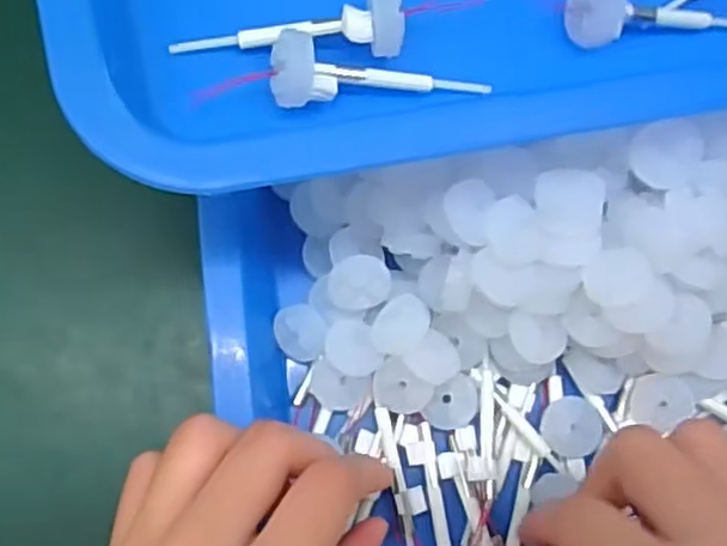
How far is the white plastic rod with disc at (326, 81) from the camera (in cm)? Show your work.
Opposite edges: (269, 85), (489, 86)
Physical size ~ 6.4 cm
Size in pixels = sqrt((489 - 269)**2 + (86 - 85)**2) = 220 px
Focal length ~ 800 px
Distance = focal length * physical size / size in pixels = 800 * 6.4 / 220 = 23.3 cm
